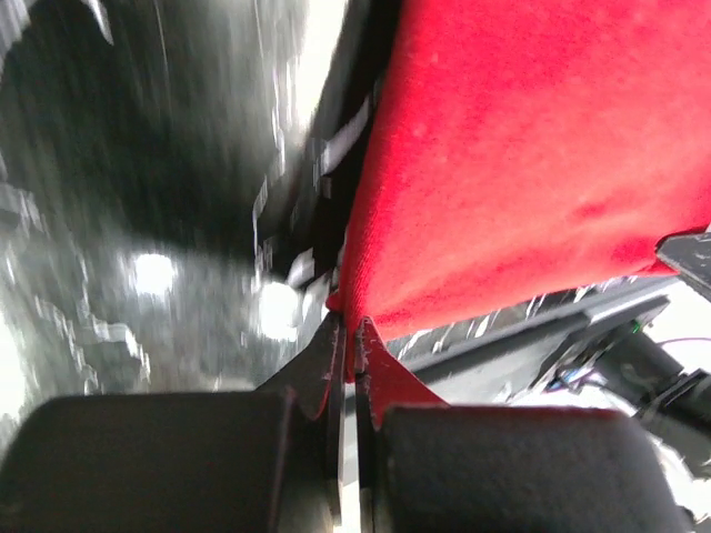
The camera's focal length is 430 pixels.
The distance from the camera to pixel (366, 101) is 10.7 centimetres.
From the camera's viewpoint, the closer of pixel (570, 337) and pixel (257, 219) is pixel (257, 219).
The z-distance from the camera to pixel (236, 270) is 12.3 centimetres.
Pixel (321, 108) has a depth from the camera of 10.2 centimetres.
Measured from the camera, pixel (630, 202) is 20.1 centimetres away.
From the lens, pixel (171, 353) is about 13.3 centimetres away.
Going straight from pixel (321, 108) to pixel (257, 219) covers 3.3 centimetres.
